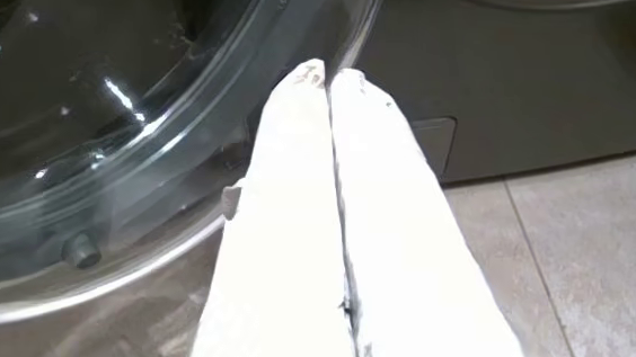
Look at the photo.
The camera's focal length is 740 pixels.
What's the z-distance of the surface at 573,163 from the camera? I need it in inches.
37.7

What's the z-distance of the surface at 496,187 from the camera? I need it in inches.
37.0

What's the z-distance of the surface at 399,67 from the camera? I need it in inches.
29.0

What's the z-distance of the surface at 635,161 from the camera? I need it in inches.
37.9

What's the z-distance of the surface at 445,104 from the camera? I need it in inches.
31.3

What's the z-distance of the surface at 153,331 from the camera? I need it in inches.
32.2

